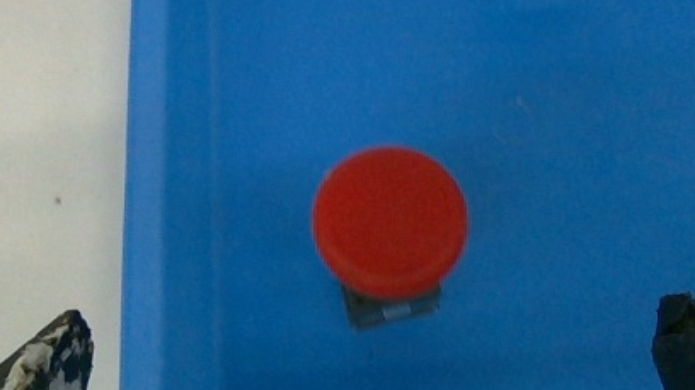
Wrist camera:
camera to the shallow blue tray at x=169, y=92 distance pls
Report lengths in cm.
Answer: 23.8
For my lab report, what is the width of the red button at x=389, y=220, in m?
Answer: 0.037
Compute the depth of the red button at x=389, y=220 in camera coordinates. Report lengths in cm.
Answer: 16.8
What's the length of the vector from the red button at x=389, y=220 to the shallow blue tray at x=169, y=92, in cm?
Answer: 10.6
